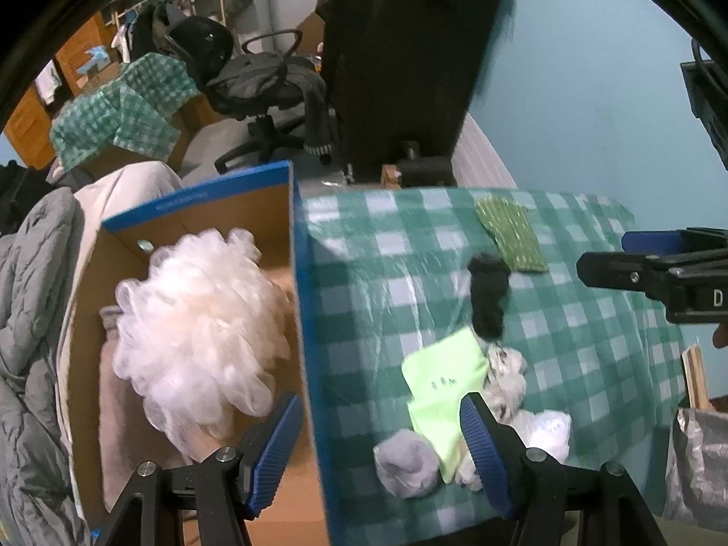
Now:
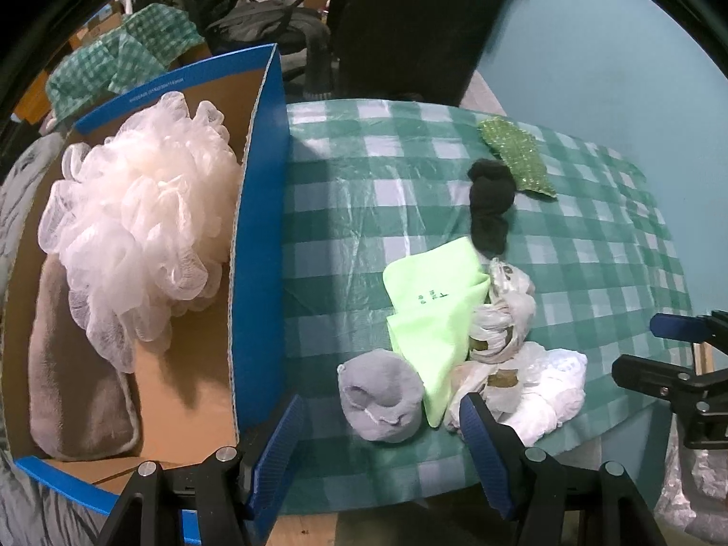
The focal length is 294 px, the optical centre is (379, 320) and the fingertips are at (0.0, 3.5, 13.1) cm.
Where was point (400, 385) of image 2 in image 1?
[421, 458]
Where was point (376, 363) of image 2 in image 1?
[402, 445]
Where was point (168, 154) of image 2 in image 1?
[221, 296]
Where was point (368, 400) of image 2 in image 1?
[398, 470]
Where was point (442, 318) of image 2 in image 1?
[451, 401]
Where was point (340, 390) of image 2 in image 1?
[376, 465]
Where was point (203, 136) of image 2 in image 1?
[245, 271]
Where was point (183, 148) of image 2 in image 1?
[232, 290]
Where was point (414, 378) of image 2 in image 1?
[432, 453]
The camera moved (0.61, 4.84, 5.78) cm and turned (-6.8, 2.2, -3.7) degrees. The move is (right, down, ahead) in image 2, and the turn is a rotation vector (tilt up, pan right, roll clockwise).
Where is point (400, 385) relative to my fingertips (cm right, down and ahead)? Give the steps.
Match in image 1: (421, 458)
Lens distortion: too large to triangulate
Depth ≈ 16.8 cm
Right of the camera = (x - centre x) * depth / focal length = (400 - 379) * 16.8 / 294 = 1.2 cm
Down from the camera = (y - centre y) * depth / focal length = (385 - 320) * 16.8 / 294 = 3.7 cm
From the fingertips = (right, down, depth) - fingertips = (1.2, 3.7, 16.8) - (0.0, 3.5, 13.1) = (1.2, 0.2, 3.7) cm
Between the fingers? no
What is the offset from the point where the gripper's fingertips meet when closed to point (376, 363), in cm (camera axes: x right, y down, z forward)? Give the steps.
Match in image 1: (402, 445)
Lens distortion: too large to triangulate
Depth ≈ 17.2 cm
Right of the camera = (x - centre x) * depth / focal length = (376 - 379) * 17.2 / 294 = -0.2 cm
Down from the camera = (y - centre y) * depth / focal length = (363 - 320) * 17.2 / 294 = 2.5 cm
From the fingertips = (right, down, depth) - fingertips = (-0.2, 2.5, 17.2) - (0.0, 3.5, 13.1) = (-0.2, -1.0, 4.1) cm
Between the fingers? no
